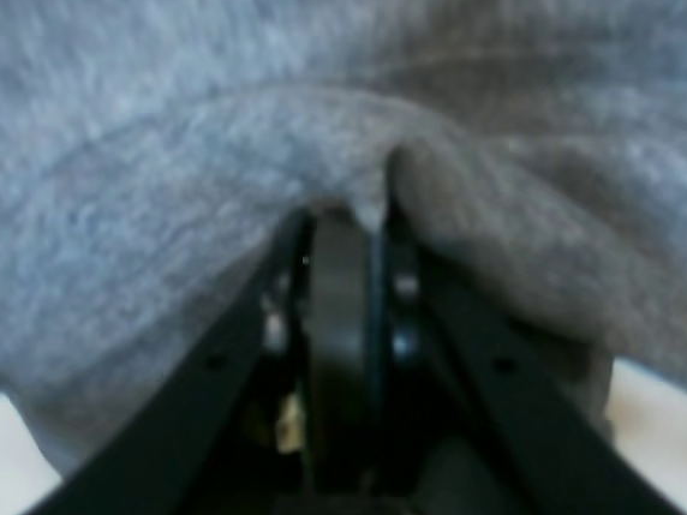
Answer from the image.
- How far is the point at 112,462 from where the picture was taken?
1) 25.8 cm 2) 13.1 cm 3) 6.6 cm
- 3)
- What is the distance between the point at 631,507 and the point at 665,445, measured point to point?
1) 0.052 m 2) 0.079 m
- 2)
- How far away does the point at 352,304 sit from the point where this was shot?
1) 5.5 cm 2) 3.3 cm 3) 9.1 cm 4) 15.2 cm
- 3)
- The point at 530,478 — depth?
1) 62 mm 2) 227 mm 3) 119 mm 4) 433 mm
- 1)
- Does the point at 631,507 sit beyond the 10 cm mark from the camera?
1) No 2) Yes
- 1)
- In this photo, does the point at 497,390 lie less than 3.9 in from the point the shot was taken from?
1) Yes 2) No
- 1)
